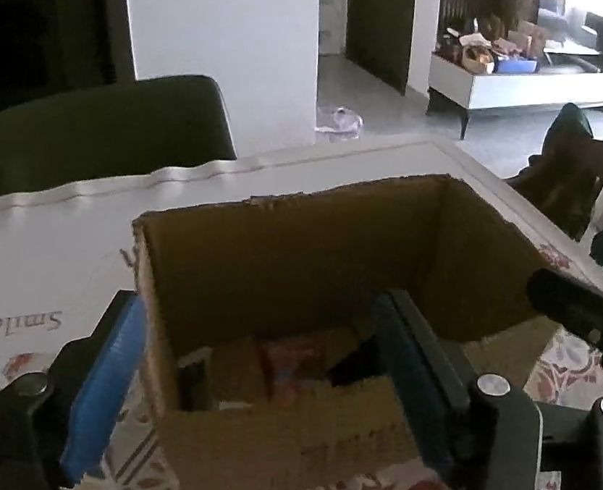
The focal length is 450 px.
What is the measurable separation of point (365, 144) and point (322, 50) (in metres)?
3.04

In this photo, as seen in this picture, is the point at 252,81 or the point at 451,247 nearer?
the point at 451,247

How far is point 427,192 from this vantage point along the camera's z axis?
32.2 cm

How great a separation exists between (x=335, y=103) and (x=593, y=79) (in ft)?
6.14

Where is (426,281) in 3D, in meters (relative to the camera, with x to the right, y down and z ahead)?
(0.109, 0.033, 0.379)

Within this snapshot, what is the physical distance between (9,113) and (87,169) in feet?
0.49

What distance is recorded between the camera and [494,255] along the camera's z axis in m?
0.29

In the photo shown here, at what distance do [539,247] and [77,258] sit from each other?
541 mm

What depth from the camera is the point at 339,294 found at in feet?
1.18

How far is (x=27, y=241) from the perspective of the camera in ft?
1.52

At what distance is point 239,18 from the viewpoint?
120.5cm

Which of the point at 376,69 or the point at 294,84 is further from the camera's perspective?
the point at 376,69

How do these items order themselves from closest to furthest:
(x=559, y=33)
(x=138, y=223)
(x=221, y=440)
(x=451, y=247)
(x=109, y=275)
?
(x=221, y=440)
(x=138, y=223)
(x=451, y=247)
(x=109, y=275)
(x=559, y=33)

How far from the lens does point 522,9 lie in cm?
221.2

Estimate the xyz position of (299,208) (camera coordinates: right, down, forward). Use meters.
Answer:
(-0.001, -0.024, 0.294)

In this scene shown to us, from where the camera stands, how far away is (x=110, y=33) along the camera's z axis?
3.588 ft

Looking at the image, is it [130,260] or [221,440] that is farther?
[130,260]

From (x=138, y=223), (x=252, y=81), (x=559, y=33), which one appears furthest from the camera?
(x=559, y=33)

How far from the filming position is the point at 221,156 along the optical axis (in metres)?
0.65

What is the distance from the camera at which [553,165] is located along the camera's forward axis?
67.8 centimetres

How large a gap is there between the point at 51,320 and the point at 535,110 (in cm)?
282.0

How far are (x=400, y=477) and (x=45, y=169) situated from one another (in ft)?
1.90

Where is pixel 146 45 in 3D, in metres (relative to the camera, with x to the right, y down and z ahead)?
(-0.449, -0.574, 1.146)
